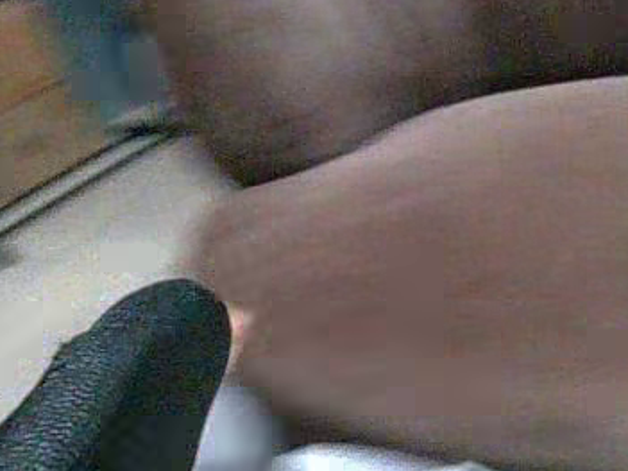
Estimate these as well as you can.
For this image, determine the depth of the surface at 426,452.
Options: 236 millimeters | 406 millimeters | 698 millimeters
406 millimeters
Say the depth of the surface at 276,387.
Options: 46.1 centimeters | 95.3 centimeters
46.1 centimeters
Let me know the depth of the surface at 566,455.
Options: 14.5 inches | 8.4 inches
14.5 inches
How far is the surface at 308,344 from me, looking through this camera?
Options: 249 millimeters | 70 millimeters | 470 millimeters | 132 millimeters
470 millimeters
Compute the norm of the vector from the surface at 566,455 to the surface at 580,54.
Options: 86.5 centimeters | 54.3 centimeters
54.3 centimeters
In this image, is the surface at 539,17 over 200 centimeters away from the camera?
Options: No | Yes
No
